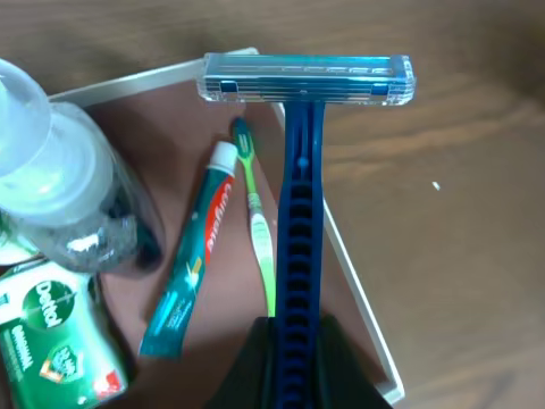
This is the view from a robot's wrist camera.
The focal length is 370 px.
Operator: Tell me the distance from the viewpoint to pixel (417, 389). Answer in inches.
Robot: 10.2 inches.
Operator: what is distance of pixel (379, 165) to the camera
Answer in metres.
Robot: 0.295 metres.
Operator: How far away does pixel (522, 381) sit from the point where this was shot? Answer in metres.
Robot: 0.271 metres.
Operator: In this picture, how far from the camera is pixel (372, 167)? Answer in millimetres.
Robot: 293 millimetres.
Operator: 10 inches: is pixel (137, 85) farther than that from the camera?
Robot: No.
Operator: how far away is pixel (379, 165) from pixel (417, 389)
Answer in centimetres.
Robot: 16.9 centimetres.
